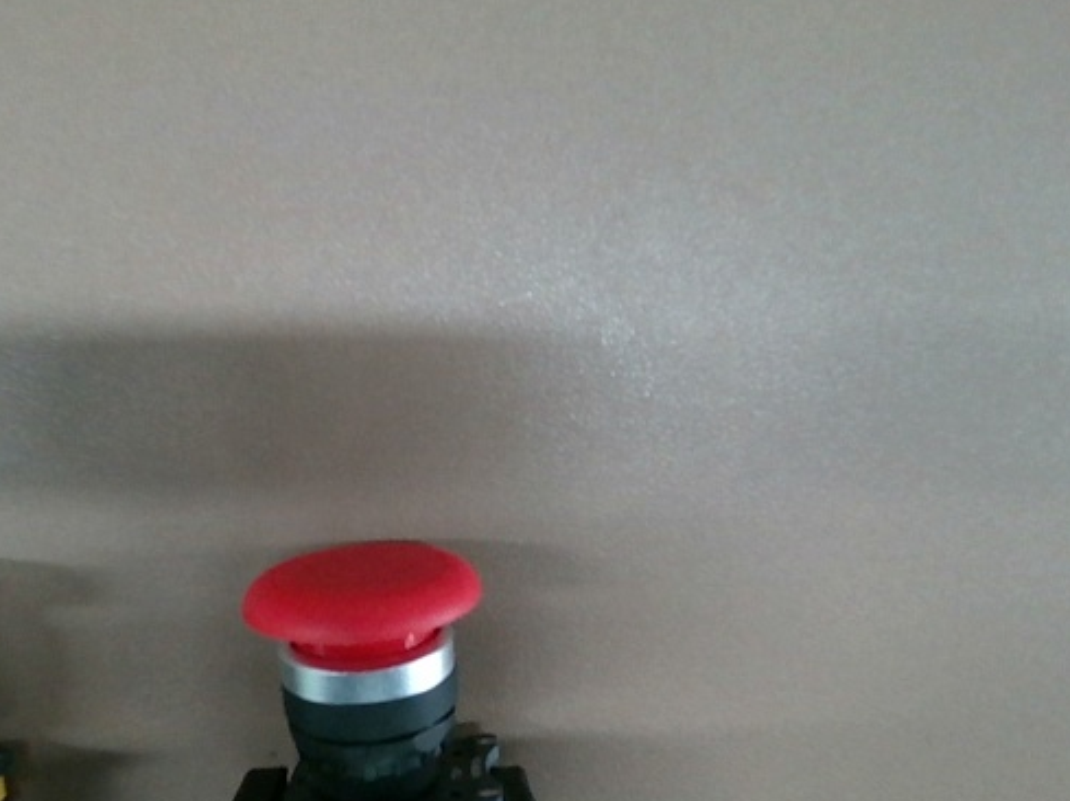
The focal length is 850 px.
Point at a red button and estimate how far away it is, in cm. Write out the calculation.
Pixel: (364, 605)
Edge pixels: (249, 622), (480, 589)
Apparent span = √((480 - 249)² + (622 - 589)²) = 233 px
Real span ≈ 3.9 cm
Depth = focal length · real span / apparent span = 850 · 3.9 / 233 = 14.2 cm
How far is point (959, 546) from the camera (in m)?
0.161
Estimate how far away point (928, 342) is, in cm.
15.5
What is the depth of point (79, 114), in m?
0.145
